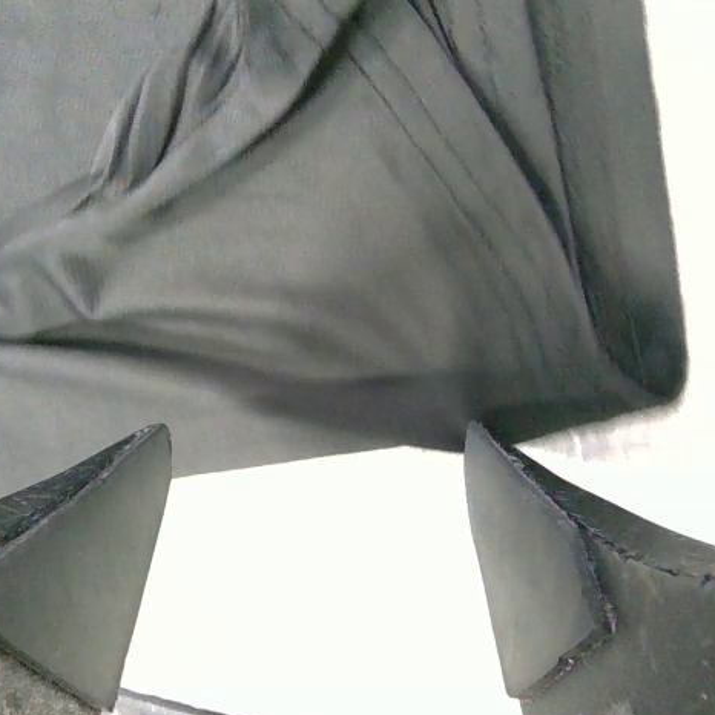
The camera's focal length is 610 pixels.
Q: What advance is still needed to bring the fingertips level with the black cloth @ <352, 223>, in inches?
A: 1.7 inches
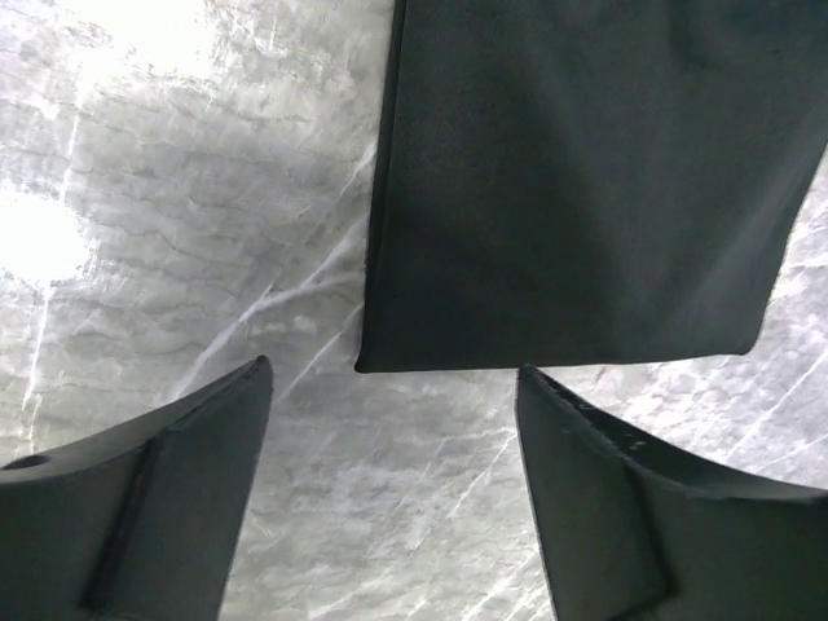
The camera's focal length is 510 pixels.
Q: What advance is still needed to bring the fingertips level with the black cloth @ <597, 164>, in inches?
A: 3.1 inches
